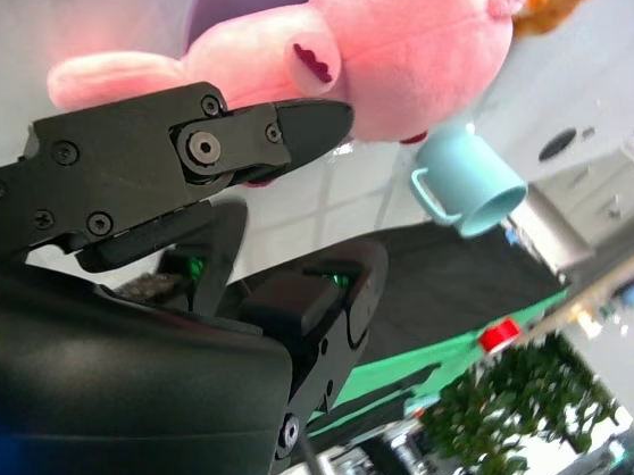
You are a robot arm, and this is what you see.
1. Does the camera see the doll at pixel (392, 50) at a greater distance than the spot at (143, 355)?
Yep
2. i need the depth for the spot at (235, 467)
About 7.3 centimeters
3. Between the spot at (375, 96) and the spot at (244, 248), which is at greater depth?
The spot at (244, 248)
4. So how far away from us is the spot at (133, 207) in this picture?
About 7.8 centimeters
